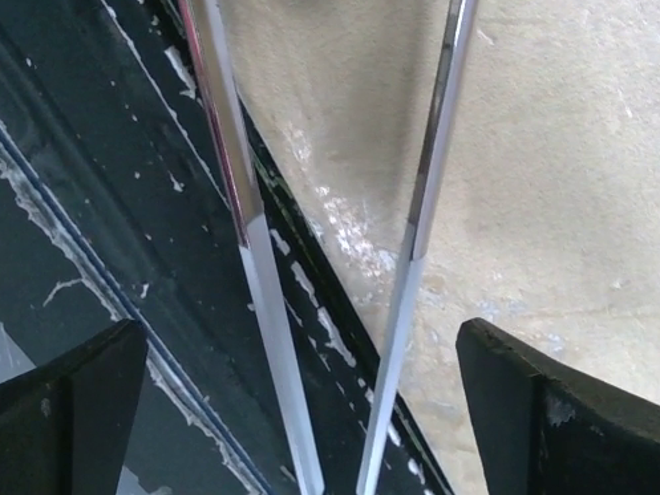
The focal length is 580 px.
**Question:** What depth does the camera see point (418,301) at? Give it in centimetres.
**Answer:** Close to 18 cm.

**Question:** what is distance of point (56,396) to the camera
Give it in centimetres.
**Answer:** Approximately 9 cm.

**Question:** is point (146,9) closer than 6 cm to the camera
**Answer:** No.

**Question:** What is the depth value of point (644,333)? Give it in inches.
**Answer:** Roughly 7 in from the viewpoint.

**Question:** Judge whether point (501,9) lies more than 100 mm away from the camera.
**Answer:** Yes.

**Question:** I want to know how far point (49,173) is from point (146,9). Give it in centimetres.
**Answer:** Roughly 6 cm in a straight line.

